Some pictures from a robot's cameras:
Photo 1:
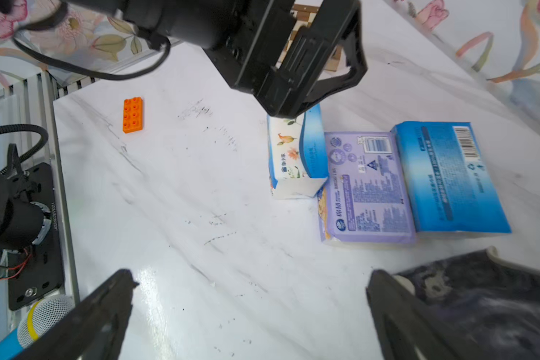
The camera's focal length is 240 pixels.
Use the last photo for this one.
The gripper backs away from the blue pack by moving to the left.
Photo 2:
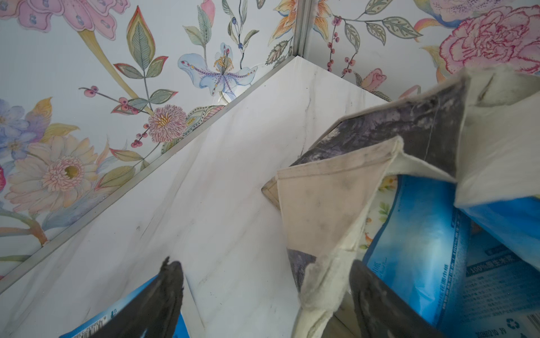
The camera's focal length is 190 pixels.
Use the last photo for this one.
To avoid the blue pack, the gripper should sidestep left.
